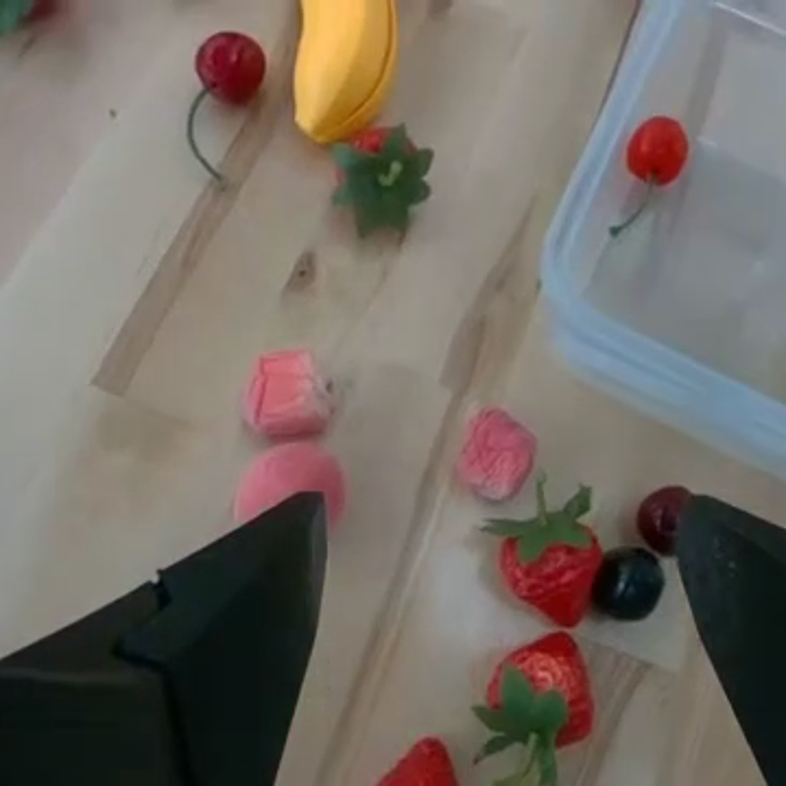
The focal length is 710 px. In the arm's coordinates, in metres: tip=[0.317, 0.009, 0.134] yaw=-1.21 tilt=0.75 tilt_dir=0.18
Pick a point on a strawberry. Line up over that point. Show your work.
Strawberry: pixel (553, 555)
Where the gripper would land: (408, 610)
Error right in the picture ≈ 0.042 m
Error up in the picture ≈ 0.014 m
Picture right, in the arm's axes = (cos(yaw), sin(yaw)) = (cos(-1.21), sin(-1.21)) = (0.353, -0.936)
Picture up, in the arm's axes = (-sin(yaw), cos(yaw)) = (0.936, 0.353)
Move = error right × picture right + error up × picture up = 0.042 × (0.353, -0.936) + 0.014 × (0.936, 0.353) = (0.028, -0.034) m
New position = tip + move = (0.317, 0.009) + (0.028, -0.034) = (0.345, -0.025) m
Distance to move = √(0.028² + (-0.034)²) = 0.044 m
Already lined up (within 0.02 m)? 0.044 ≥ 0.02, so no
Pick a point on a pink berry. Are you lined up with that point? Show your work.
Pink berry: pixel (501, 444)
Where the gripper would land: (408, 610)
Error right in the picture ≈ 0.028 m
Error up in the picture ≈ 0.051 m
Picture right, in the arm's axes = (cos(yaw), sin(yaw)) = (cos(-1.21), sin(-1.21)) = (0.353, -0.936)
Picture up, in the arm's axes = (-sin(yaw), cos(yaw)) = (0.936, 0.353)
Move = error right × picture right + error up × picture up = 0.028 × (0.353, -0.936) + 0.051 × (0.936, 0.353) = (0.058, -0.008) m
New position = tip + move = (0.317, 0.009) + (0.058, -0.008) = (0.375, 0.001) m
Distance to move = √(0.058² + (-0.008)²) = 0.059 m
Lined up (within 0.02 m)? 0.059 ≥ 0.02, so no
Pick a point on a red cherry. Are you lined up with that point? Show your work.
Red cherry: pixel (660, 509)
Where the gripper would land: (408, 610)
Error right in the picture ≈ 0.081 m
Error up in the picture ≈ 0.031 m
Picture right, in the arm's axes = (cos(yaw), sin(yaw)) = (cos(-1.21), sin(-1.21)) = (0.353, -0.936)
Picture up, in the arm's axes = (-sin(yaw), cos(yaw)) = (0.936, 0.353)
Move = error right × picture right + error up × picture up = 0.081 × (0.353, -0.936) + 0.031 × (0.936, 0.353) = (0.058, -0.065) m
New position = tip + move = (0.317, 0.009) + (0.058, -0.065) = (0.375, -0.056) m
Distance to move = √(0.058² + (-0.065)²) = 0.087 m
Lined up (within 0.02 m)? 0.087 ≥ 0.02, so no
